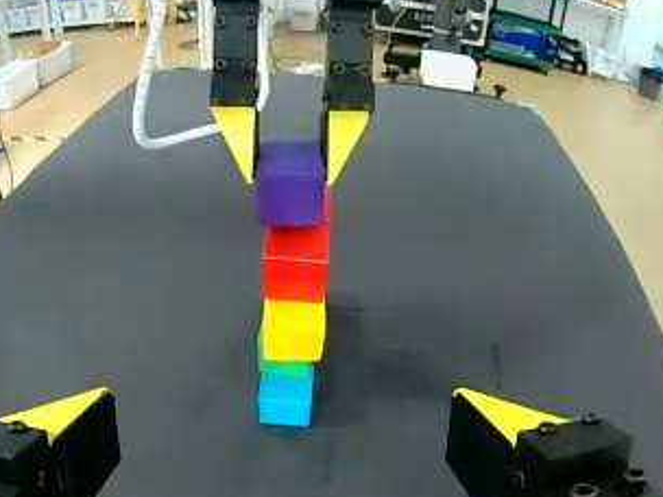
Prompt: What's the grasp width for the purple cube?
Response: Approximately 3.0 centimetres

